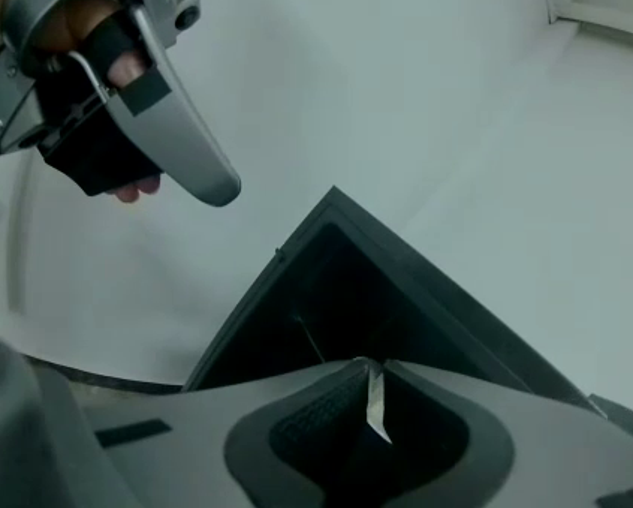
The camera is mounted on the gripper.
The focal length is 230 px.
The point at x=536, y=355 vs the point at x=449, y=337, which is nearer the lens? point at x=536, y=355
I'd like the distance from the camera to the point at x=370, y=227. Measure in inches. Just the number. 7.8
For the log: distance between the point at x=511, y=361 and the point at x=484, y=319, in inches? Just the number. 1.2
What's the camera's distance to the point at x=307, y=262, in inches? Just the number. 11.0
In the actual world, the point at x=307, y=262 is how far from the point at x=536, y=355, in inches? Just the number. 9.6
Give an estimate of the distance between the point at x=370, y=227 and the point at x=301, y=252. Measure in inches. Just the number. 3.9
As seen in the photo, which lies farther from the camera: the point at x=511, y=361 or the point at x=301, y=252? point at x=301, y=252
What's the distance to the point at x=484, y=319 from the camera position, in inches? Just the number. 4.3
